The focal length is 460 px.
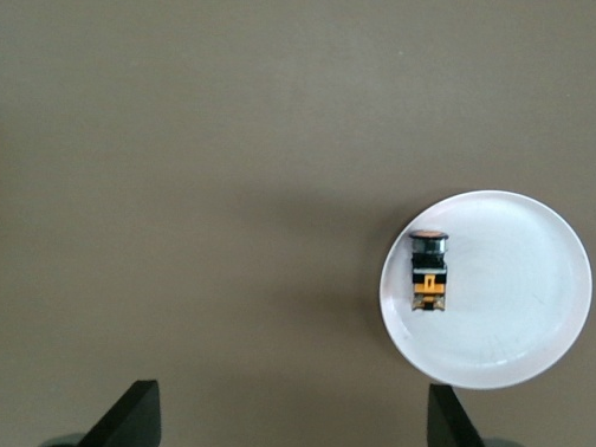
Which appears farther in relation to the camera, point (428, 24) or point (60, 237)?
point (60, 237)

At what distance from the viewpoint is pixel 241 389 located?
1.538 ft

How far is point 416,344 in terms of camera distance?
42.4cm

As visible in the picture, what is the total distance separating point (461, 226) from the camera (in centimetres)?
40.2

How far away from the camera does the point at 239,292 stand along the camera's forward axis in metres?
0.451

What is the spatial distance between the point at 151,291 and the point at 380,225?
0.235 metres

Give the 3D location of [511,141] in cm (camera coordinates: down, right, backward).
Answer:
(-7.2, 18.7, -39.0)

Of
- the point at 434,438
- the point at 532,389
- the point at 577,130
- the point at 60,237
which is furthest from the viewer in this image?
the point at 60,237

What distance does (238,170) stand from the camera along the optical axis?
1.412ft

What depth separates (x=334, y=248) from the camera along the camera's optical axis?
16.93 inches

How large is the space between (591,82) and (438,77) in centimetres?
13.0

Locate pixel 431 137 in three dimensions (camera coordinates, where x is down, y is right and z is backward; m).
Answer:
(-0.076, 0.118, -0.400)

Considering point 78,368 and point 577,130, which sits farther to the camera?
point 78,368

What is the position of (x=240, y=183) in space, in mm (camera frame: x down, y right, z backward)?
(-37, -53, -432)

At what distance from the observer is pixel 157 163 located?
0.441 meters

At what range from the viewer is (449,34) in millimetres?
383

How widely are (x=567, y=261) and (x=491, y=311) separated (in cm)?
8.0

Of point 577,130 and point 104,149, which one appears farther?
point 104,149

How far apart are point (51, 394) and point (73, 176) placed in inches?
9.34

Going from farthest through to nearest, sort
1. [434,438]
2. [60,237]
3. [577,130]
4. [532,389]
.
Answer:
[60,237] → [532,389] → [577,130] → [434,438]

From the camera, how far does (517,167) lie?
0.393 metres

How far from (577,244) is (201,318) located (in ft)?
1.167

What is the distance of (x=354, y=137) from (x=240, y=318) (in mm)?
207
